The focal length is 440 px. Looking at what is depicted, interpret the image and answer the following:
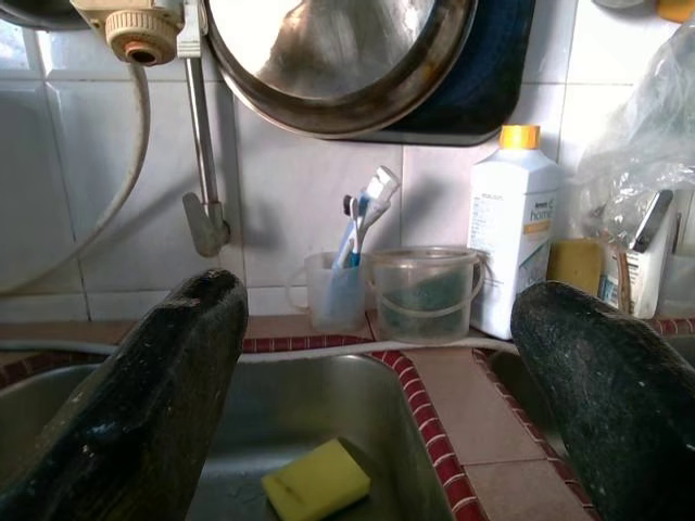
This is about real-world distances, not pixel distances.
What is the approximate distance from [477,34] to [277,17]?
19.5 centimetres

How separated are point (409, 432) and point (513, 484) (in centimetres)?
10.6

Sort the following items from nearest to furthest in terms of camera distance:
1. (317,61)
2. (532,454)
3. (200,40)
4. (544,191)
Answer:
(200,40) → (532,454) → (317,61) → (544,191)

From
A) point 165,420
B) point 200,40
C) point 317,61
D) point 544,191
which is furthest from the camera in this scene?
point 544,191

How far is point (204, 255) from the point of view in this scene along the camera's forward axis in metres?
0.444

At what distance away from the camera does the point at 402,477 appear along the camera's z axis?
40.2 cm

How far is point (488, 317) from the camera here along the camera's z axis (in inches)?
18.97

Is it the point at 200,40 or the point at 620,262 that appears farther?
the point at 620,262

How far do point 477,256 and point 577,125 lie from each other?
217 millimetres

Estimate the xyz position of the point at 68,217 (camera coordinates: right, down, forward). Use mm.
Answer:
(-317, -44, 484)

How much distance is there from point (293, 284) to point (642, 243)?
1.316 feet

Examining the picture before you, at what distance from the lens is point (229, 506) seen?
0.450 m

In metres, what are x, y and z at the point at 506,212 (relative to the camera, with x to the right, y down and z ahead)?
(0.157, -0.046, 0.444)

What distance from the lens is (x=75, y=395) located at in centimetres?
6.1

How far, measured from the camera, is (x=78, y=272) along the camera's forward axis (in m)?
0.503

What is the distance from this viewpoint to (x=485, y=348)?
467 millimetres

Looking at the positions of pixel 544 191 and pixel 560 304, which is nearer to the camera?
pixel 560 304

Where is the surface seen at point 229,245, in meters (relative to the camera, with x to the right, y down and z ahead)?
(-0.145, -0.013, 0.515)

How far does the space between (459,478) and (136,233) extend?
0.418m

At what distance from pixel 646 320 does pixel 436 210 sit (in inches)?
11.57

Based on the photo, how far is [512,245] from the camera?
0.449m

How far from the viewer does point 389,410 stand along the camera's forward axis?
0.441 meters

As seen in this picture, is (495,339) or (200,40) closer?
(200,40)
